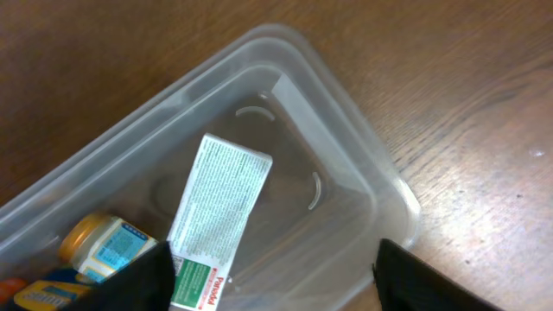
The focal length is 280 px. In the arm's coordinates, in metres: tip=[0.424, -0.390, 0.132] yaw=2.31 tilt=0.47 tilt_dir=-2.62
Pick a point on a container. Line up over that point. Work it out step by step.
Container: pixel (262, 98)
Going straight down, the gripper lands at: (257, 197)
Gap right in the image ≈ 0.003 m
Gap up in the image ≈ 0.082 m
Image right, in the arm's axes = (cos(yaw), sin(yaw)) = (cos(2.31), sin(2.31)) = (-0.674, 0.739)
Image up, in the arm's axes = (-sin(yaw), cos(yaw)) = (-0.739, -0.674)
Move = gap right × image right + gap up × image up = 0.003 × (-0.674, 0.739) + 0.082 × (-0.739, -0.674) = (-0.063, -0.053) m
New position = tip + move = (0.424, -0.390) + (-0.063, -0.053) = (0.361, -0.443) m
Length of the move = √((-0.063)² + (-0.053)²) = 0.082 m
Lined up already (within 0.02 m)? 0.082 ≥ 0.02, so no
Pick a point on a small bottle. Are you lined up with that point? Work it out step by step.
Small bottle: pixel (104, 242)
Going straight down, the gripper lands at: (257, 197)
Gap right in the image ≈ -0.101 m
Gap up in the image ≈ -0.023 m
Image right, in the arm's axes = (cos(yaw), sin(yaw)) = (cos(2.31), sin(2.31)) = (-0.674, 0.739)
Image up, in the arm's axes = (-sin(yaw), cos(yaw)) = (-0.739, -0.674)
Move = gap right × image right + gap up × image up = -0.101 × (-0.674, 0.739) + (-0.023) × (-0.739, -0.674) = (0.085, -0.059) m
New position = tip + move = (0.424, -0.390) + (0.085, -0.059) = (0.509, -0.449) m
Length of the move = √(0.085² + (-0.059)²) = 0.103 m
Lined up (within 0.02 m)? 0.103 ≥ 0.02, so no
